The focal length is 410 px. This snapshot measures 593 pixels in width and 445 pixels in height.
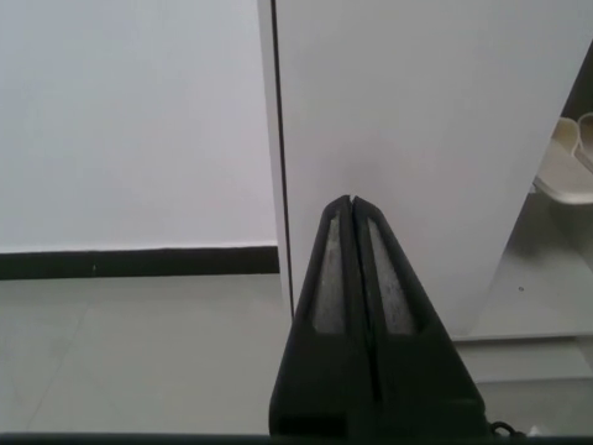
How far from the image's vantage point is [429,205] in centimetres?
34.9

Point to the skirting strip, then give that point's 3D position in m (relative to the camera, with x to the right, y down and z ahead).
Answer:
(98, 262), at (-0.351, 0.071, 0.733)

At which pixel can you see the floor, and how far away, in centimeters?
[98,359], 64.4 centimeters

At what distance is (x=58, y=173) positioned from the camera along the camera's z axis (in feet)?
2.060

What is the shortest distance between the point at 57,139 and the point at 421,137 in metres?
0.523

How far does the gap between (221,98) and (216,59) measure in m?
0.050

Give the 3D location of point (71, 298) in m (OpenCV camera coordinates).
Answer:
(-0.398, 0.134, 0.732)

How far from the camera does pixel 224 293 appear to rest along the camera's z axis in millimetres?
726

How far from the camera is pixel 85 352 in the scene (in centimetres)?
65.3

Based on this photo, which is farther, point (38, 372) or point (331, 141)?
point (38, 372)

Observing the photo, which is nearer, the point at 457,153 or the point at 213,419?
the point at 457,153

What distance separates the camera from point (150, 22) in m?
0.494

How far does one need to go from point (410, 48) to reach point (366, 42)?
3.0 centimetres

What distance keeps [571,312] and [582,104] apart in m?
0.292

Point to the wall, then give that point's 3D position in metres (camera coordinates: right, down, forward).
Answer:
(98, 111), at (-0.270, -0.151, 0.566)

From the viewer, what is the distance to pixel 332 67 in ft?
0.876

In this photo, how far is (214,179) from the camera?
63.6cm

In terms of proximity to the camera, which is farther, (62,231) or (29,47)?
(62,231)

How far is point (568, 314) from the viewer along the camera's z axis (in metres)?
0.520

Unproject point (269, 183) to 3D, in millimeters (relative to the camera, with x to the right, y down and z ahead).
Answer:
(-42, -61, 640)
